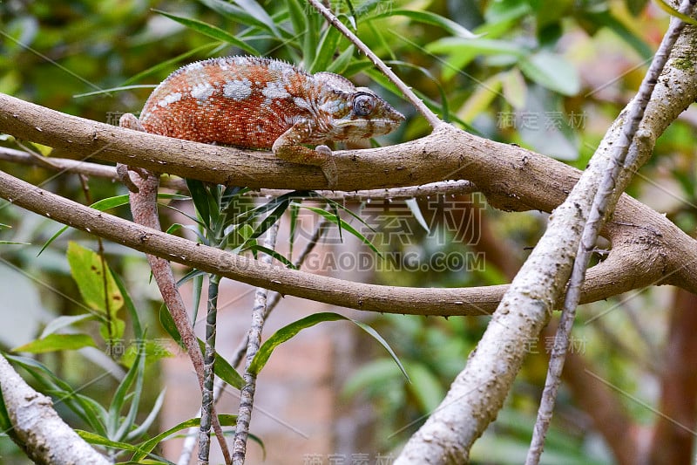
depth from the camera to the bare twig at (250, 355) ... 66.9 centimeters
